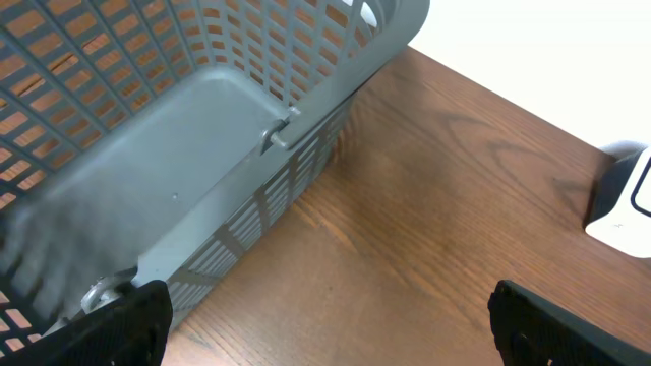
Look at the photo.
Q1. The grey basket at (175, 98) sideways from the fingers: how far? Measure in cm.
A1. Just about 21.0 centimeters left.

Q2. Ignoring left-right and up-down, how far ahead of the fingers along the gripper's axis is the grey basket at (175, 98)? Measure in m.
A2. 0.384 meters in the pointing direction.

